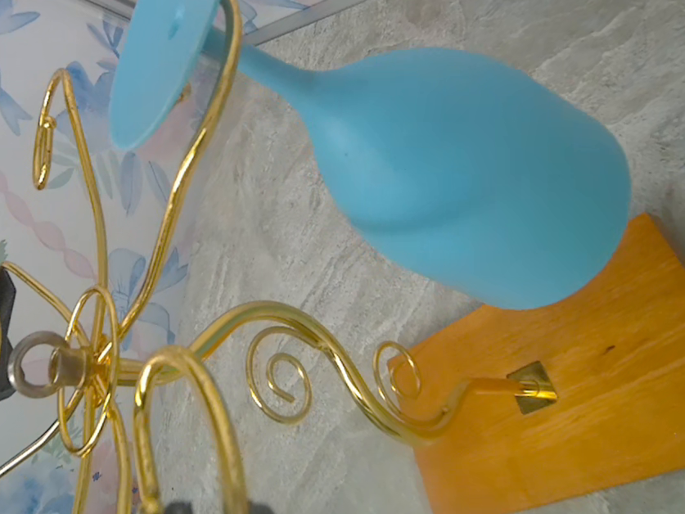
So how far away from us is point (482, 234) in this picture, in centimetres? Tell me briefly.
Point (482, 234) sits 22.1 centimetres from the camera.

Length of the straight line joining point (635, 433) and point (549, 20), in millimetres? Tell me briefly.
The segment joining point (635, 433) and point (549, 20) has a length of 278 millimetres.

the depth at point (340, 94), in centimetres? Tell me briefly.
The distance between the lens and point (340, 94) is 20.3 centimetres.

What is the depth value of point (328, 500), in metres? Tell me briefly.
The z-distance from the camera to point (328, 500) is 0.531 metres.

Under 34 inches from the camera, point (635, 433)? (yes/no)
yes

